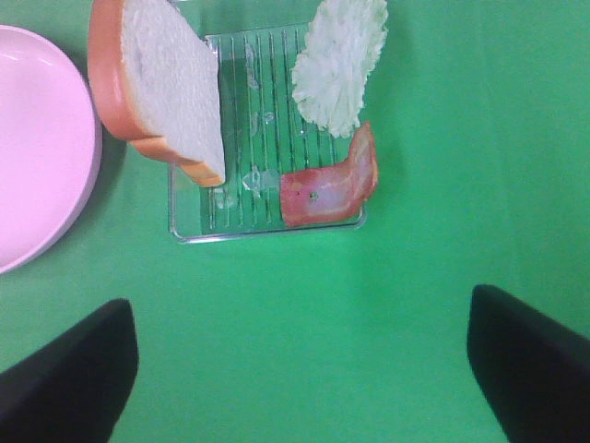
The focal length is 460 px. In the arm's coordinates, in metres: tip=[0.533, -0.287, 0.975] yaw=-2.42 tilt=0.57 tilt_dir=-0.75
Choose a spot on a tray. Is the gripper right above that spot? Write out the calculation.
Tray: pixel (269, 142)
Where the gripper would land: (307, 309)
Error right in the image ≈ -0.029 m
Error up in the image ≈ 0.128 m
Image right, in the arm's axes = (cos(yaw), sin(yaw)) = (cos(-2.42), sin(-2.42)) = (-0.751, -0.661)
Image up, in the arm's axes = (-sin(yaw), cos(yaw)) = (0.661, -0.751)
Move = error right × image right + error up × image up = -0.029 × (-0.751, -0.661) + 0.128 × (0.661, -0.751) = (0.106, -0.077) m
Goal = tip + move = (0.533, -0.287) + (0.106, -0.077) = (0.639, -0.364) m
Length of the move = √(0.106² + (-0.077)²) = 0.131 m
Lined up (within 0.02 m)? 0.131 ≥ 0.02, so no
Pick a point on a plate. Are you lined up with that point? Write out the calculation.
Plate: pixel (50, 126)
Where the gripper would land: (307, 309)
Error right in the image ≈ -0.202 m
Error up in the image ≈ 0.140 m
Image right, in the arm's axes = (cos(yaw), sin(yaw)) = (cos(-2.42), sin(-2.42)) = (-0.751, -0.661)
Image up, in the arm's axes = (-sin(yaw), cos(yaw)) = (0.661, -0.751)
Move = error right × image right + error up × image up = -0.202 × (-0.751, -0.661) + 0.140 × (0.661, -0.751) = (0.244, 0.028) m
Goal = tip + move = (0.533, -0.287) + (0.244, 0.028) = (0.777, -0.259) m
Length of the move = √(0.244² + 0.028²) = 0.246 m
Lined up (within 0.02 m)? 0.246 ≥ 0.02, so no
